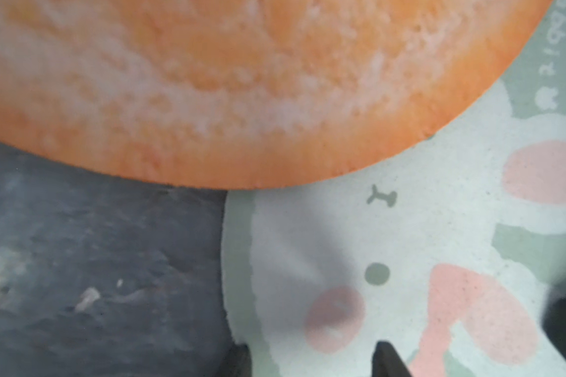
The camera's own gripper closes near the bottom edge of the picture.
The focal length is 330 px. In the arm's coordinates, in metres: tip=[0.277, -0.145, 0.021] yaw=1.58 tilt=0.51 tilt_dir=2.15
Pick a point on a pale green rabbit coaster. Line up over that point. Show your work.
Pale green rabbit coaster: pixel (422, 252)
Where the gripper would land: (300, 360)
Gap right in the image ≈ 0.040 m
Gap up in the image ≈ 0.026 m
Image right, in the arm's axes = (cos(yaw), sin(yaw)) = (cos(1.58), sin(1.58)) = (-0.009, 1.000)
Image up, in the arm's axes = (-sin(yaw), cos(yaw)) = (-1.000, -0.009)
Move = gap right × image right + gap up × image up = 0.040 × (-0.009, 1.000) + 0.026 × (-1.000, -0.009) = (-0.026, 0.040) m
Goal = tip + move = (0.277, -0.145) + (-0.026, 0.040) = (0.251, -0.105) m
Length of the move = √((-0.026)² + 0.040²) = 0.048 m
Lined up to begin with (within 0.02 m)? 0.048 ≥ 0.02, so no
